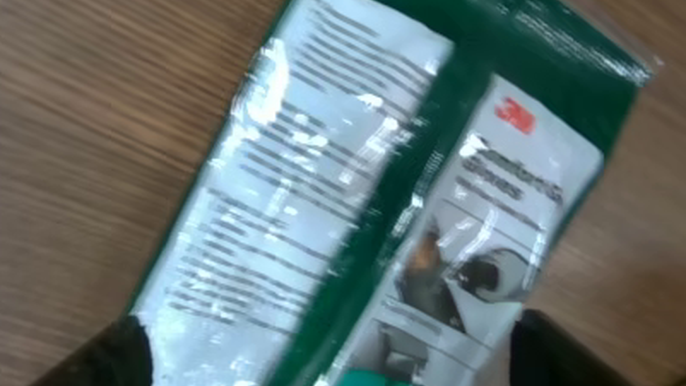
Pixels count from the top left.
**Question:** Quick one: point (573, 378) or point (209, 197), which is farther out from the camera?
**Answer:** point (209, 197)

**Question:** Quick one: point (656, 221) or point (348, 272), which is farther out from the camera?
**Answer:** point (656, 221)

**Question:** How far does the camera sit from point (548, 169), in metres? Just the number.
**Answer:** 0.203

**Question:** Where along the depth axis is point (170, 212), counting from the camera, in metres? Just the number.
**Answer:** 0.179

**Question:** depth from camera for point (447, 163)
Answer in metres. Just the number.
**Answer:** 0.190

